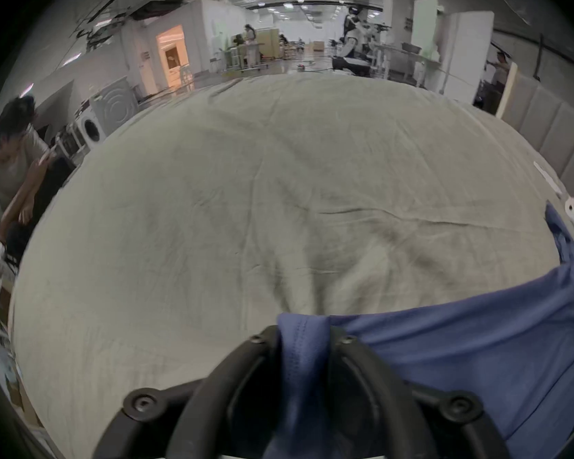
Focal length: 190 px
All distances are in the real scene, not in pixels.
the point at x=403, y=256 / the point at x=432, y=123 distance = 13.4 in
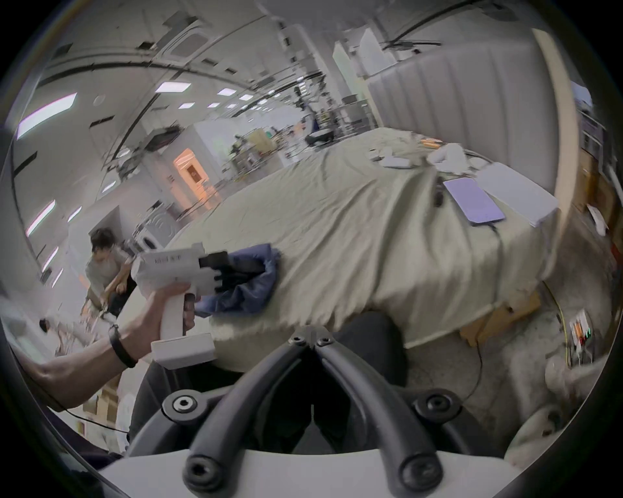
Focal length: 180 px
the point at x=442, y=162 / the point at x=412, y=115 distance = 17.0 in
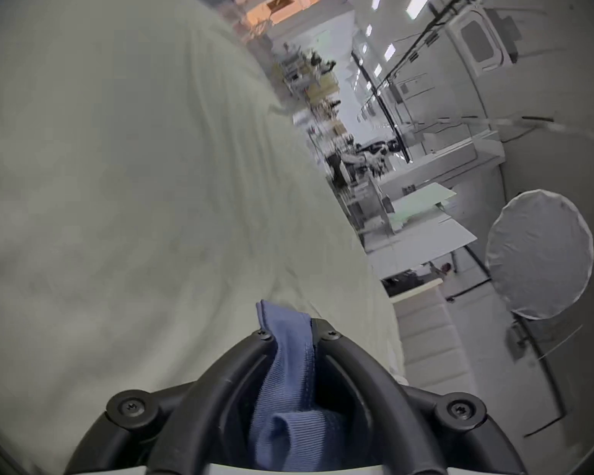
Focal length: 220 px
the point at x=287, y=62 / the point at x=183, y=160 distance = 258.8 in
